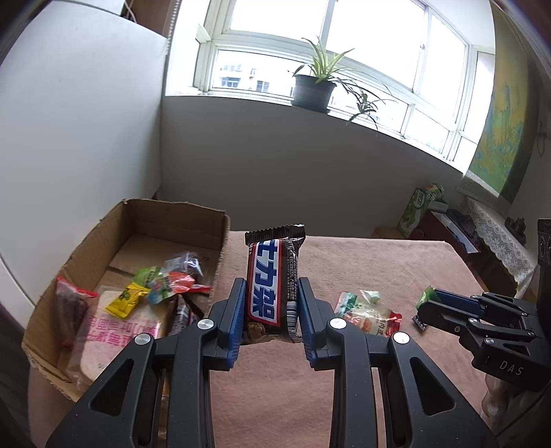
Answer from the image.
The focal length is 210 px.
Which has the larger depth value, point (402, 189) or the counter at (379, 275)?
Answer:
point (402, 189)
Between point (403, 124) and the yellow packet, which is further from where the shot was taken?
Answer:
point (403, 124)
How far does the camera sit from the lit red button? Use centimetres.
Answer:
not in this picture
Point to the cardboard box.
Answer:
(138, 241)
